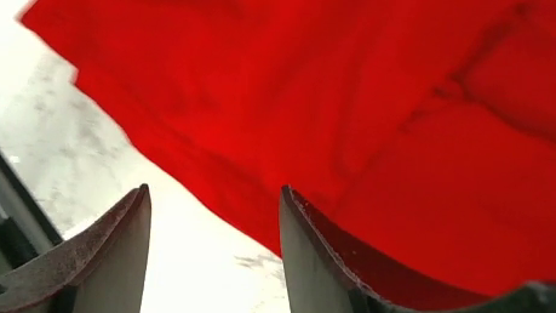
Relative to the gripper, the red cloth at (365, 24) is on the right.
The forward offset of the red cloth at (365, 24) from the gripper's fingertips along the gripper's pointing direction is 73 millimeters.
